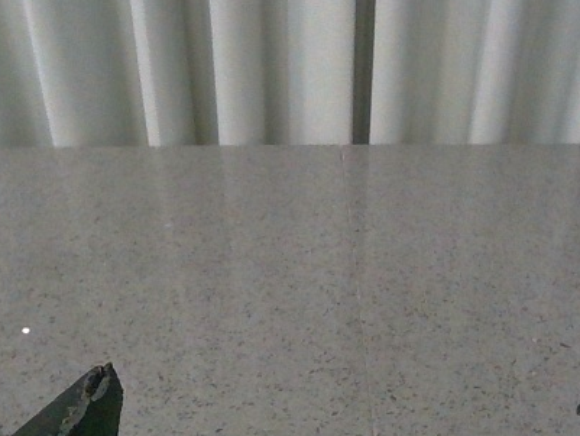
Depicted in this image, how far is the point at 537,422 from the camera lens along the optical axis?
30.0 centimetres

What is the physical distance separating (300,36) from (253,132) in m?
0.124

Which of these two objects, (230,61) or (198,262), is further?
(230,61)

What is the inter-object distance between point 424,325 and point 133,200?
30.7 cm

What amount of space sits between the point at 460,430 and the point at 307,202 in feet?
0.942

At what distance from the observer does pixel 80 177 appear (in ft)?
1.975

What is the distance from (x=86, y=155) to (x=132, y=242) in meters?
0.226

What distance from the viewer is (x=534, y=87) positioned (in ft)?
2.249

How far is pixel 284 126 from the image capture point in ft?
2.352

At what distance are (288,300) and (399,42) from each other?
0.362m

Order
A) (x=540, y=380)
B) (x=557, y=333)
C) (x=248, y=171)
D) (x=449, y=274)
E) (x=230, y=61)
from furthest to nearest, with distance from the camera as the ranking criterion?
(x=230, y=61) > (x=248, y=171) > (x=449, y=274) > (x=557, y=333) > (x=540, y=380)

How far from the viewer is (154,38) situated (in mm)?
644

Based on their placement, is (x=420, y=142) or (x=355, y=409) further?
(x=420, y=142)

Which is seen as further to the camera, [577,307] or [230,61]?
[230,61]

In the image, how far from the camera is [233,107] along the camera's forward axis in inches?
26.93

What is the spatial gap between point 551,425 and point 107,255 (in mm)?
335

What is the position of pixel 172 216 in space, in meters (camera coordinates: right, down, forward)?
(-0.106, -0.001, 0.521)

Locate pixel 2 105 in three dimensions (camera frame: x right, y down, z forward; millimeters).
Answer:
(-359, -140, 720)

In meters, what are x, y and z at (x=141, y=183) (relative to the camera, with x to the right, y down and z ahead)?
(-0.152, -0.035, 0.589)

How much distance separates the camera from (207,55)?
26.59 inches

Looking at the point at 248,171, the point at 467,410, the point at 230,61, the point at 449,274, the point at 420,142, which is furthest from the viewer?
the point at 420,142

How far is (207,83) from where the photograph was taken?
27.29 inches

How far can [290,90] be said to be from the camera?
0.693 meters
